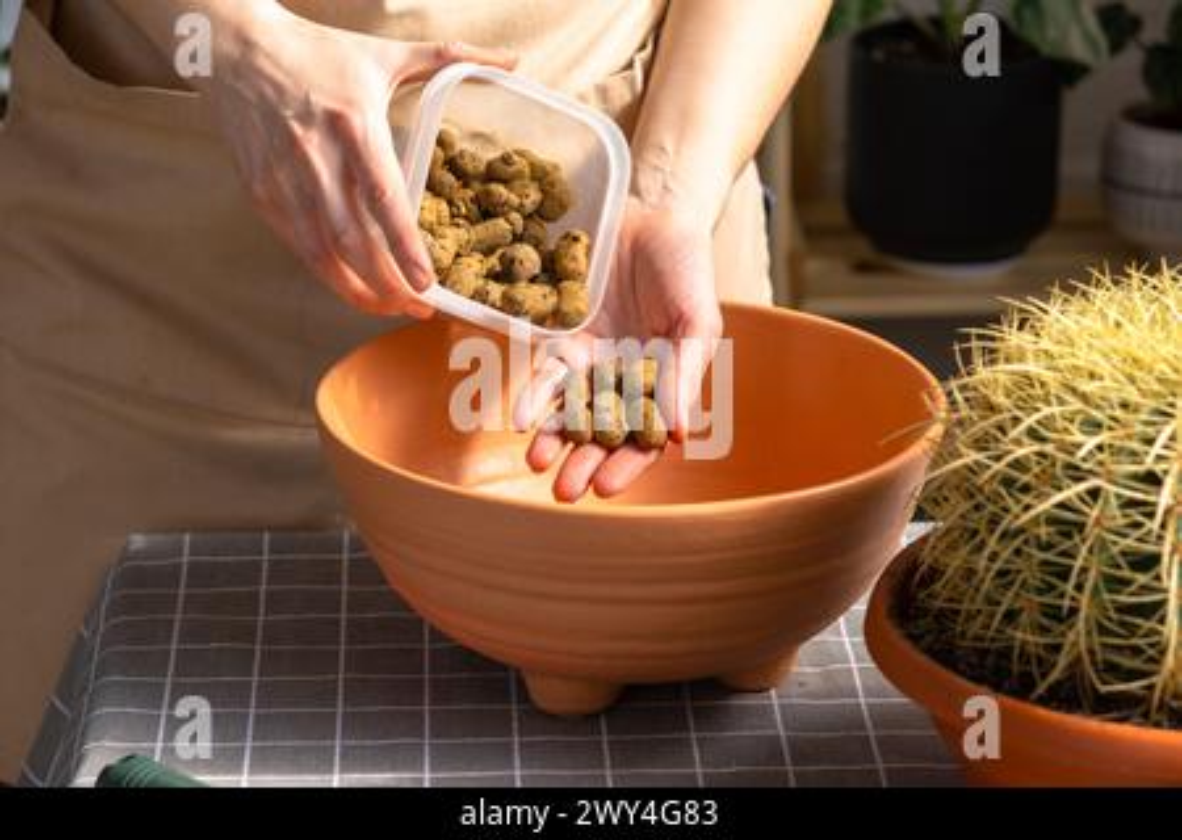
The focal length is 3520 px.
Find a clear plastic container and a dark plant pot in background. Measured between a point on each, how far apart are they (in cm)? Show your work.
Clear plastic container: pixel (545, 135), depth ≈ 188.8 cm
Dark plant pot in background: pixel (949, 150), depth ≈ 353.7 cm
Offset across the image ≈ 40.3 cm
Depth offset = 353.7 - 188.8 = 164.9 cm
Distance = sqrt(offset across the image^2 + depth offset^2) = sqrt(40.3^2 + 164.9^2) = 169.8 cm
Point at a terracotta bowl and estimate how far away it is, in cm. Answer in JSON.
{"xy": [655, 536], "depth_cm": 157.0}
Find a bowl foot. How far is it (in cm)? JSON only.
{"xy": [571, 694], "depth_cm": 165.7}
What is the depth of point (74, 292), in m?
2.012
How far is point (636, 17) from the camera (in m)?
2.034
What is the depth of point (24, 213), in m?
2.017
